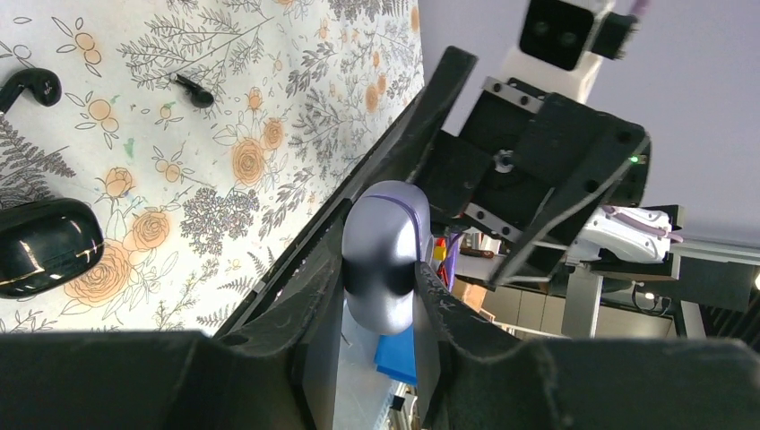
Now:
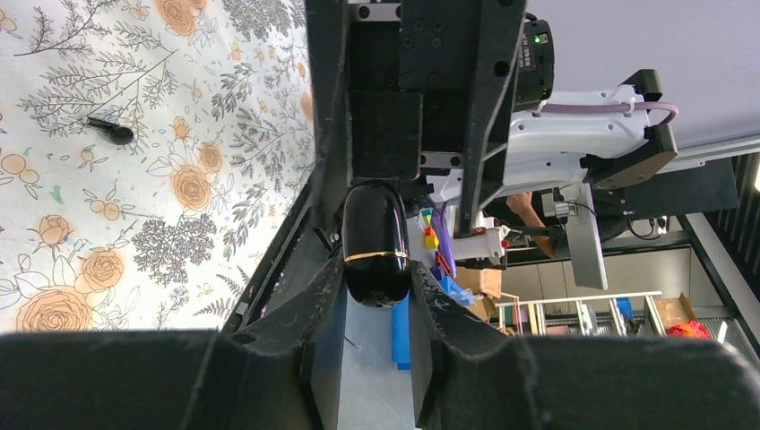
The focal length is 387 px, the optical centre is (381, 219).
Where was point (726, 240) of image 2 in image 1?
[709, 323]
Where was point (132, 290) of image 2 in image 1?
[171, 255]
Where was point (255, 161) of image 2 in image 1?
[311, 145]
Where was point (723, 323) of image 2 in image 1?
hidden
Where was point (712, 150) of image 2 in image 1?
[742, 253]
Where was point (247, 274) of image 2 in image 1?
[274, 256]
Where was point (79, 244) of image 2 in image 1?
[136, 200]
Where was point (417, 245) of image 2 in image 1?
[425, 252]
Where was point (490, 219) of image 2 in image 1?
[497, 242]
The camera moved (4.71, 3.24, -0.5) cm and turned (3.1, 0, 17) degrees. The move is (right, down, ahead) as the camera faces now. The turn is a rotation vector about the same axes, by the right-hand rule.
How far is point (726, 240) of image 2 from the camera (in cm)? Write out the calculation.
Match in image 1: (709, 323)
Lens distortion: small
Without the rotation = (709, 323) rotated by (-3.1, 0, -17) degrees = (731, 243)
Parallax in x = 731 - 726 = 5 px, too small to triangulate
Depth ≈ 414.2 cm
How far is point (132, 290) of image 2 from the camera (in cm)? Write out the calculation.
Match in image 1: (171, 255)
Lens distortion: small
Without the rotation = (171, 255) rotated by (-3.1, 0, -17) degrees = (192, 337)
Parallax in x = 192 - 132 = 60 px
Pixels from centre = 192 - 381 = -189 px
Depth = (focal length * move right - pixels from centre * move ahead) / parallax = (387 * 4.71 - (-189) * (-0.5)) / 60 = (1822.77 - 94.5) / 60 = 1728.27 / 60 = 28.8 cm
